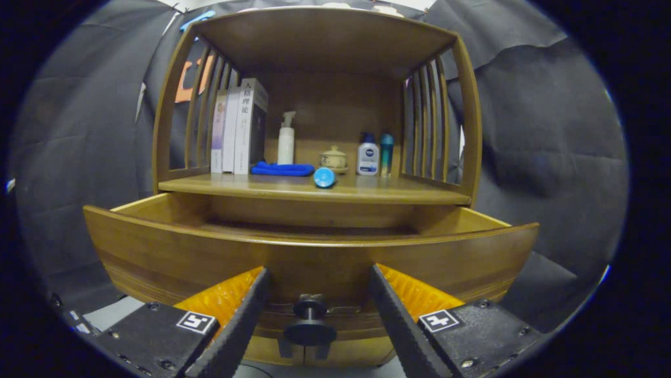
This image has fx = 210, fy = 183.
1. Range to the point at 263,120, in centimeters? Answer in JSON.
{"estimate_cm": 53.5}
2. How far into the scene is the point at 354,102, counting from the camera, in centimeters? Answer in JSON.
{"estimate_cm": 58.1}
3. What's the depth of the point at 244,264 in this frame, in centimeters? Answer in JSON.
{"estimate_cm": 13.4}
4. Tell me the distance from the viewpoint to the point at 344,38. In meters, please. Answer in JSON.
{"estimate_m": 0.348}
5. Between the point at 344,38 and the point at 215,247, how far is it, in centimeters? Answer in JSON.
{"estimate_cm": 49.8}
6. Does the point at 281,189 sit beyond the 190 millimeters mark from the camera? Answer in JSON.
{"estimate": true}
